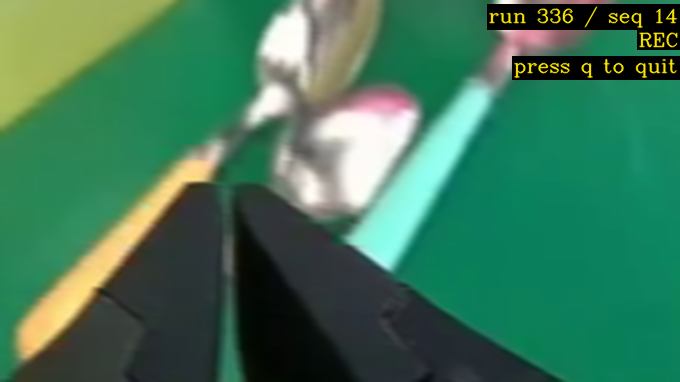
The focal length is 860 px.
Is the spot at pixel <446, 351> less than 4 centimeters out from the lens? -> no
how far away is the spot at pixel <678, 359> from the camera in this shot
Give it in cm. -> approximately 28.4 centimeters
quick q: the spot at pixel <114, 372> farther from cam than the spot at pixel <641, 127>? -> no
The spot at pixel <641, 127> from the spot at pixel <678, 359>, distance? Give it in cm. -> approximately 7.6 centimeters
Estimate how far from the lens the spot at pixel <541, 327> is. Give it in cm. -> approximately 29.2 centimeters
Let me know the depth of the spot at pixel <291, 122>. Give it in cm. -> approximately 32.5 centimeters
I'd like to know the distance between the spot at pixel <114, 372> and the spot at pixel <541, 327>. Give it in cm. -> approximately 24.4 centimeters
